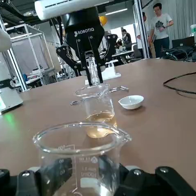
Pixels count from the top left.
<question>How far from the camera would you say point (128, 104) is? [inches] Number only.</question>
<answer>17.3</answer>
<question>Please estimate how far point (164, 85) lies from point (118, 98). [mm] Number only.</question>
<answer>172</answer>
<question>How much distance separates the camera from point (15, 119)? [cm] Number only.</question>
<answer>61.6</answer>
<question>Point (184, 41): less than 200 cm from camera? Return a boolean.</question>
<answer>true</answer>
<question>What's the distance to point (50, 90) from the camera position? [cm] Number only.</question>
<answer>108.4</answer>
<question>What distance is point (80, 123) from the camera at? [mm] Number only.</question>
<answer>256</answer>
